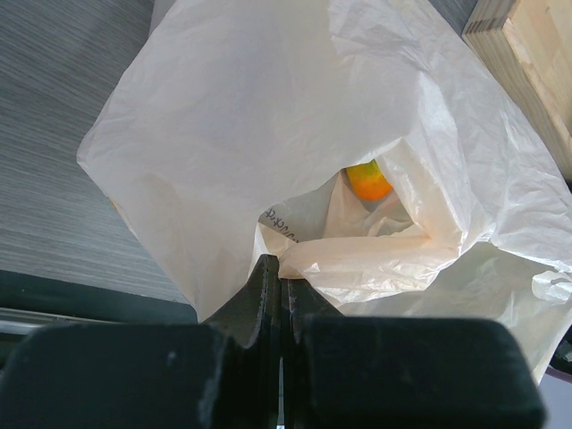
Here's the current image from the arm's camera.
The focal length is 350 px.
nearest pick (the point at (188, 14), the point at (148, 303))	point at (188, 14)
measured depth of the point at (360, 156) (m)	0.147
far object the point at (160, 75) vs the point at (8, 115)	point at (8, 115)
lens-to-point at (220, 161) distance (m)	0.164
